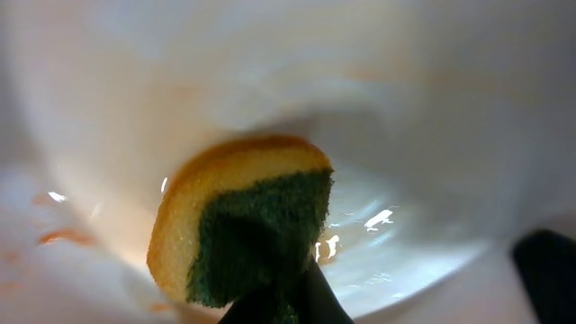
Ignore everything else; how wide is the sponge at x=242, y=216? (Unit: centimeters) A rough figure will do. 5 centimeters.
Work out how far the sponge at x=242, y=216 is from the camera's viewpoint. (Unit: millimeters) 78 millimeters.
